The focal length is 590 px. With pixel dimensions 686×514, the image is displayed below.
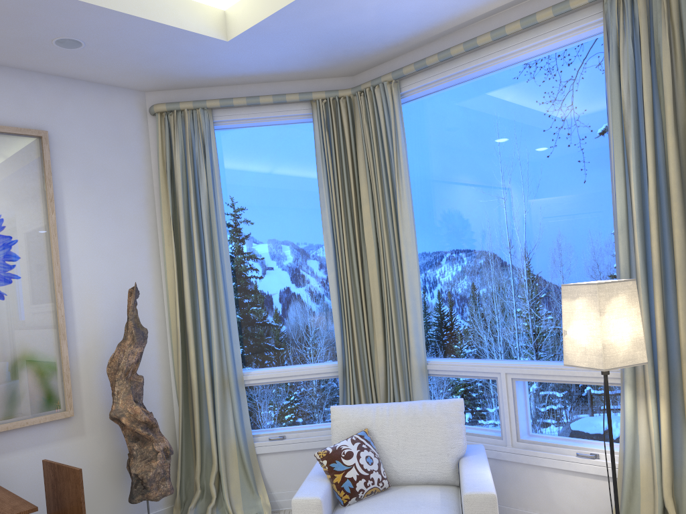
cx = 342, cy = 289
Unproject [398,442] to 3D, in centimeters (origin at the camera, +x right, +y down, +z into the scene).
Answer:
(25, 70, 269)

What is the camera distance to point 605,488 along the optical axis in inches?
103

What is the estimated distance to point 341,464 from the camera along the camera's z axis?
2.54 metres

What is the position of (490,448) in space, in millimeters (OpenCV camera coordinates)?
(744, 809, 3000)

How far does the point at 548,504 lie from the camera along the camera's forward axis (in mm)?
2813

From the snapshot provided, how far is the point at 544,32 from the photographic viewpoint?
8.73 feet

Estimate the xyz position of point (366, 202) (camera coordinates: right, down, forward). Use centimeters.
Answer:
(14, -50, 340)

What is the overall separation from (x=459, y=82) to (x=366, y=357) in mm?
1590

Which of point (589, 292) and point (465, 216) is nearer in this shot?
point (589, 292)

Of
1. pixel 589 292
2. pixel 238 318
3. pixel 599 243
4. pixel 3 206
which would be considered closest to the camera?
pixel 589 292

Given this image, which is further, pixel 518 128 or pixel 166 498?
pixel 166 498

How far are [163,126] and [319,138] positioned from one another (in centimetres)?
90

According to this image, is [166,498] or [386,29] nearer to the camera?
[386,29]

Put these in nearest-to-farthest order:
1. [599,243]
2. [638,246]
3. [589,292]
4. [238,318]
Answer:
[589,292] < [638,246] < [599,243] < [238,318]

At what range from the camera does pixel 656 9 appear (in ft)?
7.50

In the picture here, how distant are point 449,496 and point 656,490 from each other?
0.81 metres

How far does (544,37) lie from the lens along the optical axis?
2664mm

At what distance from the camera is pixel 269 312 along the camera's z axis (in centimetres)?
355

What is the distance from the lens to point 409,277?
3.24 metres

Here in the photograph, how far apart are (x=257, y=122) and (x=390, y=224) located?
101 centimetres

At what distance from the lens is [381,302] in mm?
3390

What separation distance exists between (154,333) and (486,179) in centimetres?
202

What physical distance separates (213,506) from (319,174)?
1.97 metres
